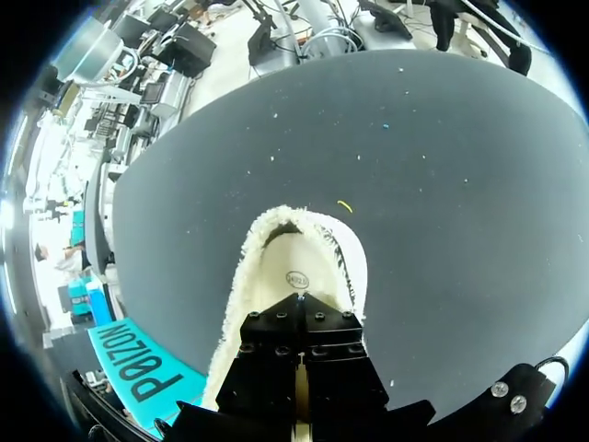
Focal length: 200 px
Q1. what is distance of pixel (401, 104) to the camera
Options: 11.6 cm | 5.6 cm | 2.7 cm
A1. 11.6 cm

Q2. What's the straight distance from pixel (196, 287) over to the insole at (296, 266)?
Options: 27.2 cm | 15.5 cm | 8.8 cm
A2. 15.5 cm

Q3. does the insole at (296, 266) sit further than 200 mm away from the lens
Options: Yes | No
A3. No

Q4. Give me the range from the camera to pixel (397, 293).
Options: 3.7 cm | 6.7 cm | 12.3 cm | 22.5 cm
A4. 12.3 cm

